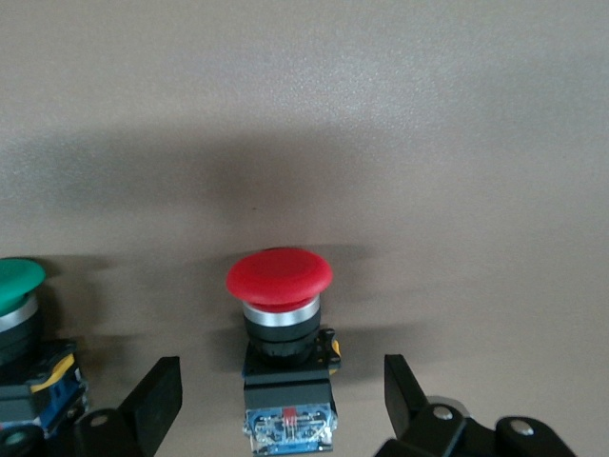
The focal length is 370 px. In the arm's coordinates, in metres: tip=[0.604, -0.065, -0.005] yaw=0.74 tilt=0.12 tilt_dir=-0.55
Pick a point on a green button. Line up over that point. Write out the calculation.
Green button: at (21, 325)
Where the gripper would land: (282, 364)
Offset right in the image ≈ -0.095 m
Offset up in the image ≈ 0.031 m
Image right, in the arm's axes = (cos(yaw), sin(yaw)) = (cos(0.74), sin(0.74)) = (0.738, 0.674)
Image up, in the arm's axes = (-sin(yaw), cos(yaw)) = (-0.674, 0.738)
Move = offset right × image right + offset up × image up = -0.095 × (0.738, 0.674) + 0.031 × (-0.674, 0.738) = (-0.091, -0.041) m
New position = tip + move = (0.604, -0.065) + (-0.091, -0.041) = (0.513, -0.106) m
Distance to move = √((-0.091)² + (-0.041)²) = 0.100 m
Lined up before moving (within 0.02 m)? 0.100 ≥ 0.02, so no
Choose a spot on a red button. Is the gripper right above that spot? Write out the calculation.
Red button: at (278, 328)
Where the gripper would land: (282, 364)
Offset right in the image ≈ 0.000 m
Offset up in the image ≈ 0.028 m
Image right, in the arm's axes = (cos(yaw), sin(yaw)) = (cos(0.74), sin(0.74)) = (0.738, 0.674)
Image up, in the arm's axes = (-sin(yaw), cos(yaw)) = (-0.674, 0.738)
Move = offset right × image right + offset up × image up = 0.000 × (0.738, 0.674) + 0.028 × (-0.674, 0.738) = (-0.019, 0.021) m
New position = tip + move = (0.604, -0.065) + (-0.019, 0.021) = (0.585, -0.044) m
Distance to move = √((-0.019)² + 0.021²) = 0.028 m
Lined up (within 0.02 m)? 0.028 ≥ 0.02, so no
